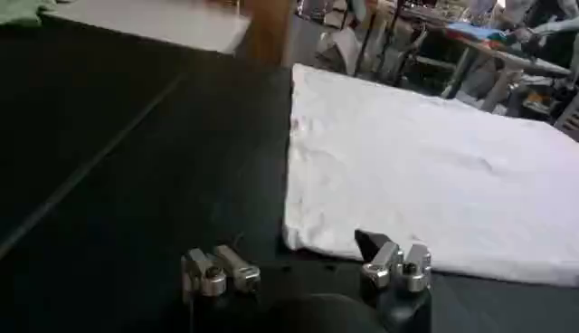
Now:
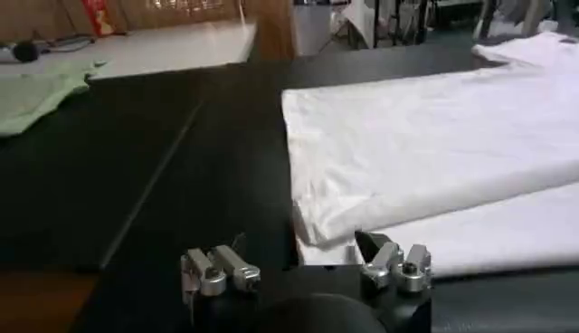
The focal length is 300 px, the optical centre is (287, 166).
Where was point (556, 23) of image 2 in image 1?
[506, 110]
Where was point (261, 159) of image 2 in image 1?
[226, 171]
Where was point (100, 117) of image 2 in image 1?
[44, 63]
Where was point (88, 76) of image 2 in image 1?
[42, 10]
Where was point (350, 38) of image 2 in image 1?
[334, 63]
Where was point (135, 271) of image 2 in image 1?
[26, 284]
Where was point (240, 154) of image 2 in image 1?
[204, 157]
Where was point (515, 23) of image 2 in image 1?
[476, 99]
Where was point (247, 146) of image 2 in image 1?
[214, 150]
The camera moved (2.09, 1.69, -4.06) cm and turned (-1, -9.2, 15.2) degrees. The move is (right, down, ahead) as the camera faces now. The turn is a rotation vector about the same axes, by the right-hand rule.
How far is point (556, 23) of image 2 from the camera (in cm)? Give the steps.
Same point in image 1: (506, 110)
Lens distortion: small
Corrected for the turn = (506, 110) rotated by (1, 9.2, -15.2) degrees = (563, 25)
Parallax in x = 563 − 556 = 7 px, too small to triangulate
Estimated depth ≈ 240.7 cm
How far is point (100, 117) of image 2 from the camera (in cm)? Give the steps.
Same point in image 1: (44, 63)
Lens distortion: small
Corrected for the turn = (44, 63) rotated by (1, 9.2, -15.2) degrees = (98, 123)
Parallax in y = 123 − 117 = 6 px, too small to triangulate
Estimated depth ≈ 50.7 cm
